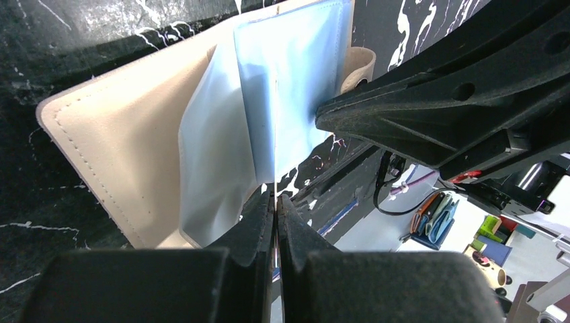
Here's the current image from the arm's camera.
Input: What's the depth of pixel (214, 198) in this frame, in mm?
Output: Estimated at 161 millimetres.
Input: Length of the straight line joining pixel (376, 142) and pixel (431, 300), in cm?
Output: It comes to 15.9 centimetres.
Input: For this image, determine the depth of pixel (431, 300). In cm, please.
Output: Roughly 3.0 centimetres.
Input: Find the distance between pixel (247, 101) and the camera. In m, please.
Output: About 0.144 metres.
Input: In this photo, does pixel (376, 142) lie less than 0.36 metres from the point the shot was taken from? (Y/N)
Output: Y
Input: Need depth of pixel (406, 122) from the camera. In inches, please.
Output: Estimated at 6.3 inches.
